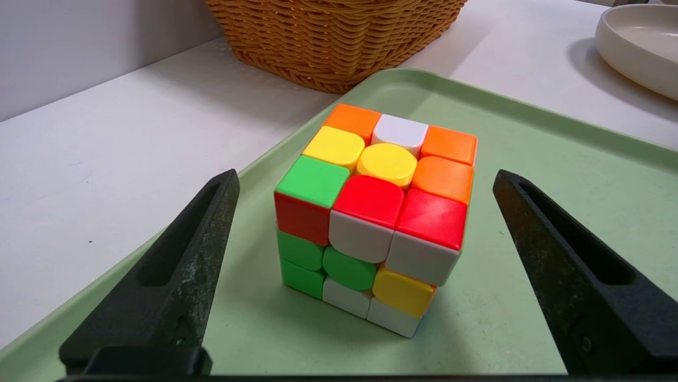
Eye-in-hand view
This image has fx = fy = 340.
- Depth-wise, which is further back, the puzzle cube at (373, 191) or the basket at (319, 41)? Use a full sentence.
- Between the puzzle cube at (373, 191) and the basket at (319, 41), the more distant from the lens is the basket.
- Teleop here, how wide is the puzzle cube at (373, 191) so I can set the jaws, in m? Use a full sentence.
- The width across the puzzle cube at (373, 191) works out to 0.056 meters.
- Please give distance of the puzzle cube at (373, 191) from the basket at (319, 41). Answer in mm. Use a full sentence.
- As the crow flies, the puzzle cube at (373, 191) to the basket at (319, 41) is 158 millimeters.
